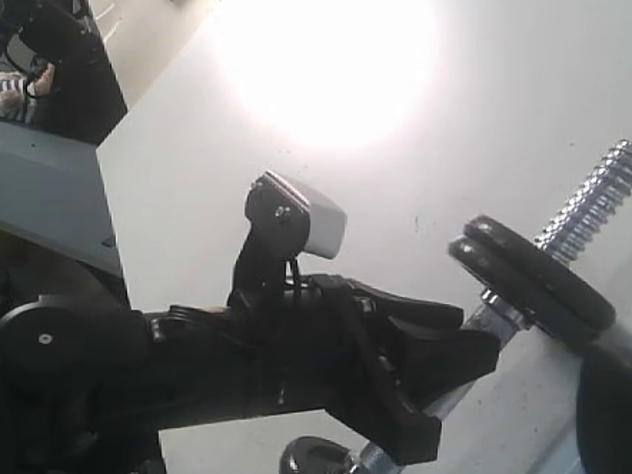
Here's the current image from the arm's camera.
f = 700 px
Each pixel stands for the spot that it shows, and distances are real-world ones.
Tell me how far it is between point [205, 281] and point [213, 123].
My estimate is 15.5 cm.

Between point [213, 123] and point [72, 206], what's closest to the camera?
Point [213, 123] is in front.

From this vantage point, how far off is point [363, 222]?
It's roughly 44.4 cm from the lens.

